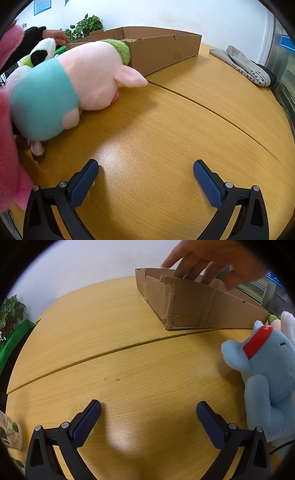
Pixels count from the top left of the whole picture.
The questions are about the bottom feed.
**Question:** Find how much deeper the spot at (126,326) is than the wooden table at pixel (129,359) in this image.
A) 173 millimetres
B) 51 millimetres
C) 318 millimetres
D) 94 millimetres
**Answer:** B) 51 millimetres

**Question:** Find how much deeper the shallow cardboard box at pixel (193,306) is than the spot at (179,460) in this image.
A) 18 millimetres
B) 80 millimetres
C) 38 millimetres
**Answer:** B) 80 millimetres

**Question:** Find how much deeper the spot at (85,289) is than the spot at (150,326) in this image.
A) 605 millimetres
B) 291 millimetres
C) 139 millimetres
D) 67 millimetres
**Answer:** B) 291 millimetres

